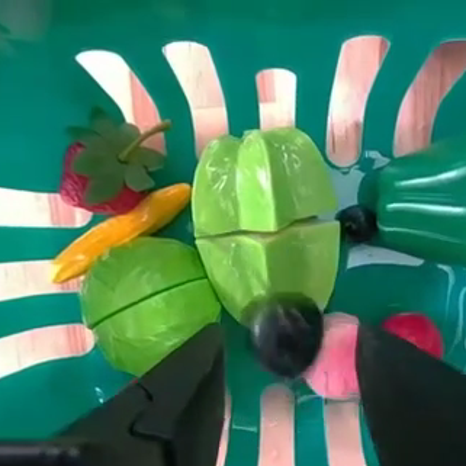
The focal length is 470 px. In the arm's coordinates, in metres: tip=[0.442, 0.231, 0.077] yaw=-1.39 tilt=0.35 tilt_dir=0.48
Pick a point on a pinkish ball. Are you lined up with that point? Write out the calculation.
Pinkish ball: pixel (337, 360)
Where the gripper would land: (301, 339)
Offset right in the image ≈ 0.011 m
Offset up in the image ≈ -0.010 m
Image right, in the arm's axes = (cos(yaw), sin(yaw)) = (cos(-1.39), sin(-1.39)) = (0.180, -0.984)
Image up, in the arm's axes = (-sin(yaw), cos(yaw)) = (0.984, 0.180)
Move = offset right * image right + offset up * image up = 0.011 * (0.180, -0.984) + (-0.010) * (0.984, 0.180) = (-0.008, -0.013) m
Goal = tip + move = (0.442, 0.231) + (-0.008, -0.013) = (0.434, 0.218) m
Distance to move = sqrt((-0.008)^2 + (-0.013)^2) = 0.015 m
Lined up (within 0.02 m)? 0.015 < 0.02, so yes
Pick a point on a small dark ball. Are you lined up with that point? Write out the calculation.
Small dark ball: pixel (285, 333)
Where the gripper would land: (301, 339)
Offset right in the image ≈ -0.004 m
Offset up in the image ≈ 0.002 m
Image right, in the arm's axes = (cos(yaw), sin(yaw)) = (cos(-1.39), sin(-1.39)) = (0.180, -0.984)
Image up, in the arm's axes = (-sin(yaw), cos(yaw)) = (0.984, 0.180)
Move = offset right * image right + offset up * image up = -0.004 * (0.180, -0.984) + 0.002 * (0.984, 0.180) = (0.001, 0.004) m
Goal = tip + move = (0.442, 0.231) + (0.001, 0.004) = (0.443, 0.235) m
Distance to move = sqrt(0.001^2 + 0.004^2) = 0.004 m
Lined up (within 0.02 m)? 0.004 < 0.02, so yes
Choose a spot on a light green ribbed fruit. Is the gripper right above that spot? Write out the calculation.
Light green ribbed fruit: pixel (269, 218)
Where the gripper would land: (301, 339)
Offset right in the image ≈ -0.008 m
Offset up in the image ≈ 0.032 m
Image right, in the arm's axes = (cos(yaw), sin(yaw)) = (cos(-1.39), sin(-1.39)) = (0.180, -0.984)
Image up, in the arm's axes = (-sin(yaw), cos(yaw)) = (0.984, 0.180)
Move = offset right * image right + offset up * image up = -0.008 * (0.180, -0.984) + 0.032 * (0.984, 0.180) = (0.030, 0.014) m
Goal = tip + move = (0.442, 0.231) + (0.030, 0.014) = (0.472, 0.245) m
Distance to move = sqrt(0.030^2 + 0.014^2) = 0.033 m
Lined up (within 0.02 m)? 0.033 >= 0.02, so no
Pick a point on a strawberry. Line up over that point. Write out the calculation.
Strawberry: pixel (103, 166)
Where the gripper would land: (301, 339)
Offset right in the image ≈ -0.071 m
Offset up in the image ≈ 0.055 m
Image right, in the arm's axes = (cos(yaw), sin(yaw)) = (cos(-1.39), sin(-1.39)) = (0.180, -0.984)
Image up, in the arm's axes = (-sin(yaw), cos(yaw)) = (0.984, 0.180)
Move = offset right * image right + offset up * image up = -0.071 * (0.180, -0.984) + 0.055 * (0.984, 0.180) = (0.041, 0.080) m
Goal = tip + move = (0.442, 0.231) + (0.041, 0.080) = (0.483, 0.311) m
Distance to move = sqrt(0.041^2 + 0.080^2) = 0.090 m
Lined up already (within 0.02 m)? 0.090 >= 0.02, so no
